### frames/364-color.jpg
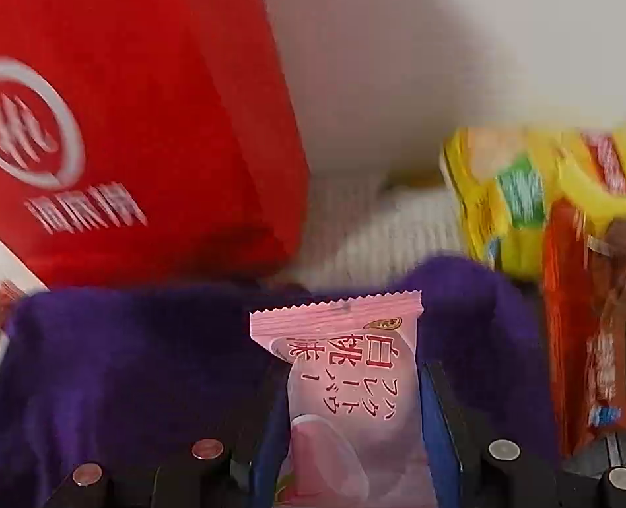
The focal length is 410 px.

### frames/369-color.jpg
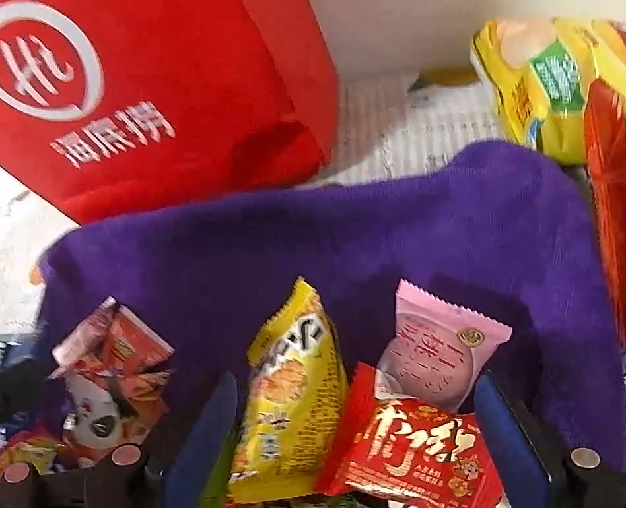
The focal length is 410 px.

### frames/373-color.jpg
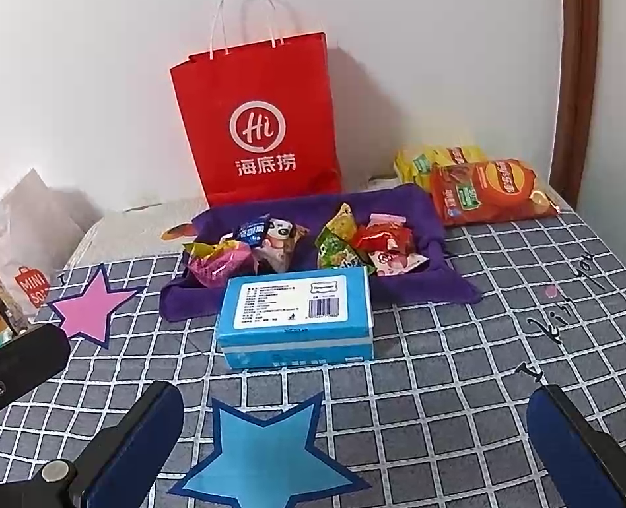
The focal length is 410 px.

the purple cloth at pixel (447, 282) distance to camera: 44.7 cm
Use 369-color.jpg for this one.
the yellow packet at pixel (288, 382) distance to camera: 14.8 cm
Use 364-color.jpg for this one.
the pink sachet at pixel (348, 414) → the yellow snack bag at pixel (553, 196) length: 17.0 cm
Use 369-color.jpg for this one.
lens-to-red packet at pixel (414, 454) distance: 12.4 cm
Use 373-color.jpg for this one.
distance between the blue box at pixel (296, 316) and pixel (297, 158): 30.4 cm
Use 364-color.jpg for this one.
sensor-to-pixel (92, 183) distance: 19.1 cm
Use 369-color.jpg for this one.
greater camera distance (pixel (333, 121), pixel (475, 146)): pixel (333, 121)
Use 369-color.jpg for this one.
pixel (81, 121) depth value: 19.5 cm
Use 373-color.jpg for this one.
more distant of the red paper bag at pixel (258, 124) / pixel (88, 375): the red paper bag at pixel (258, 124)
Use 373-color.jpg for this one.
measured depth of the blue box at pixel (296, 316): 39.5 cm
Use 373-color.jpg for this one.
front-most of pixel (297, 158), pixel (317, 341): pixel (317, 341)
